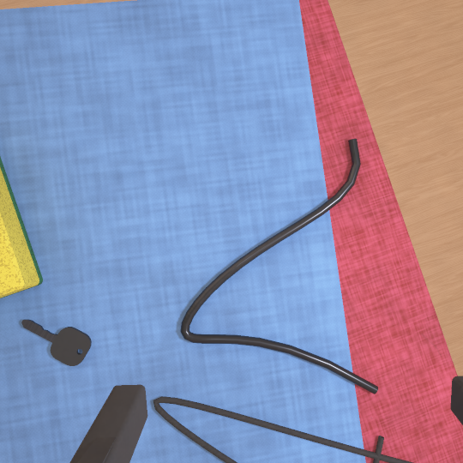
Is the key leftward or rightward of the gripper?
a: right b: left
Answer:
b
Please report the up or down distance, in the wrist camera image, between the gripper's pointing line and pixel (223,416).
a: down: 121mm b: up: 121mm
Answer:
a
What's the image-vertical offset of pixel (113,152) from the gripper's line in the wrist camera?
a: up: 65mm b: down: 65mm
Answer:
a
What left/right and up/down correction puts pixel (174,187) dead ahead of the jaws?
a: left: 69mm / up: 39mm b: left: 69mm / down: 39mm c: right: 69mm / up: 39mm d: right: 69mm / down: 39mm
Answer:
a
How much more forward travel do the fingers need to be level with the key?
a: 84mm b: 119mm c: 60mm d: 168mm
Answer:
d
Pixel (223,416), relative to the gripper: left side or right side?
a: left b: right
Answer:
a
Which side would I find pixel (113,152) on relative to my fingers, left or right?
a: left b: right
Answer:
a
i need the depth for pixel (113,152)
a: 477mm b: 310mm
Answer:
b
